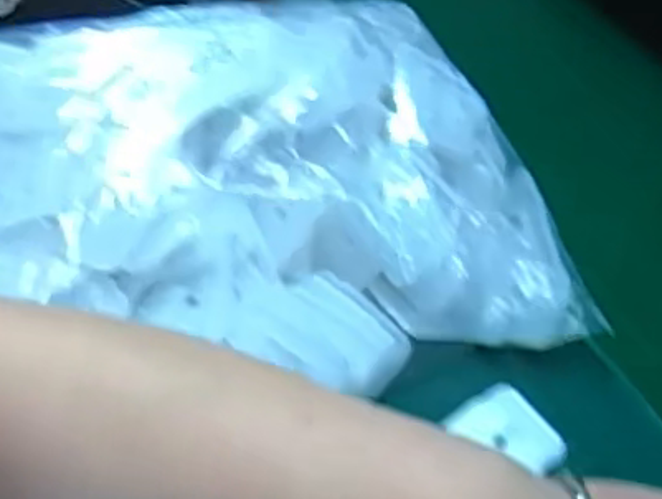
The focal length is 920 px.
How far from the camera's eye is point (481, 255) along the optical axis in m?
0.469

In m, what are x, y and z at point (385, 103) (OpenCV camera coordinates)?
(0.029, -0.078, 0.499)

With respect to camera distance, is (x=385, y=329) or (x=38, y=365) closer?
(x=38, y=365)

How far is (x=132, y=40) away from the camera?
50.5cm

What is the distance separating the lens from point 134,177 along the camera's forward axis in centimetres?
45.0

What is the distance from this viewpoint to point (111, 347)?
291 millimetres

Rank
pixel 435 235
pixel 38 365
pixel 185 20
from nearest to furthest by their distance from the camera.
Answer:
pixel 38 365 → pixel 435 235 → pixel 185 20

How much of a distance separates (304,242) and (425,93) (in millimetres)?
106

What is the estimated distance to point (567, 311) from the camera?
1.556 feet

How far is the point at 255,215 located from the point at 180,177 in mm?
54

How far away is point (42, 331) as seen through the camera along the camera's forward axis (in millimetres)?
287

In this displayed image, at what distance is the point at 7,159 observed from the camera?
0.466 meters

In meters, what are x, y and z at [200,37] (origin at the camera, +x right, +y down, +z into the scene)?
(-0.071, -0.116, 0.513)

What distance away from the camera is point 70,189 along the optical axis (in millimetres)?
446

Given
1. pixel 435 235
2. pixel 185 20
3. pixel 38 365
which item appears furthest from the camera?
pixel 185 20

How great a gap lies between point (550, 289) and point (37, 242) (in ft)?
0.830

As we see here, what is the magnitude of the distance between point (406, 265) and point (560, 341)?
9.2 centimetres

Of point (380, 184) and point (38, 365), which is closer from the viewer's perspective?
point (38, 365)

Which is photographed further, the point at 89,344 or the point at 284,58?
the point at 284,58

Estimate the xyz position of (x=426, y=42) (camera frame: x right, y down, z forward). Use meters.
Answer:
(0.055, -0.120, 0.537)

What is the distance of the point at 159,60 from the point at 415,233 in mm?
165

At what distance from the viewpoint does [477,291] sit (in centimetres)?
47.0

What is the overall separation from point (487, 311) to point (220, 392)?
215mm
